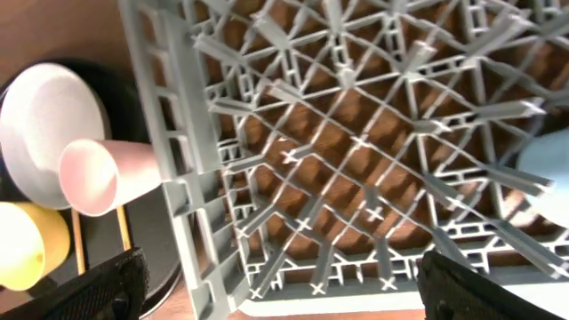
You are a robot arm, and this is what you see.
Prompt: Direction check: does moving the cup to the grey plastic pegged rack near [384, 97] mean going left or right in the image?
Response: right

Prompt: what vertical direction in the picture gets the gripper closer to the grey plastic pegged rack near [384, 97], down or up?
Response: up

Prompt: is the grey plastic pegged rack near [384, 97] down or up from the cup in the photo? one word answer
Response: up

